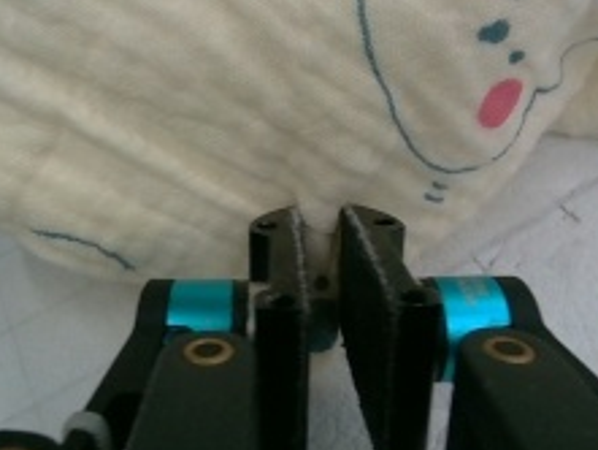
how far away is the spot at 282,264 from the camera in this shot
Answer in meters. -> 0.082m
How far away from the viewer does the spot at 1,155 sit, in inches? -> 3.6in
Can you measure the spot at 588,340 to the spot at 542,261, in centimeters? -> 1.8cm
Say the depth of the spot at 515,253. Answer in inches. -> 5.1in
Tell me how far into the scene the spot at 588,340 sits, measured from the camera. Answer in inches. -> 4.7in
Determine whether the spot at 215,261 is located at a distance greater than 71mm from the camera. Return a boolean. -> true
